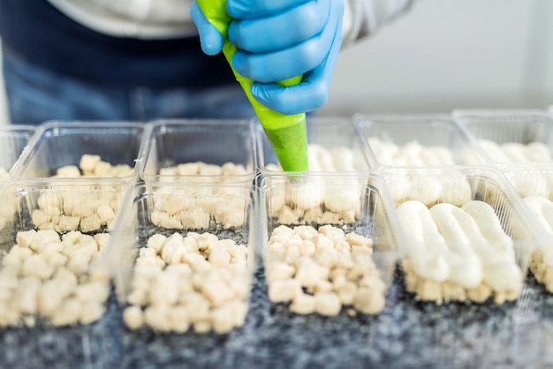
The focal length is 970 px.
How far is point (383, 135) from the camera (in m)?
1.01
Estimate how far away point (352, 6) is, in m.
0.97
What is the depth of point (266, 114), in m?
0.82
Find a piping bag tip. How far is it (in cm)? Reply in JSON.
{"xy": [290, 145], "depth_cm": 84.2}
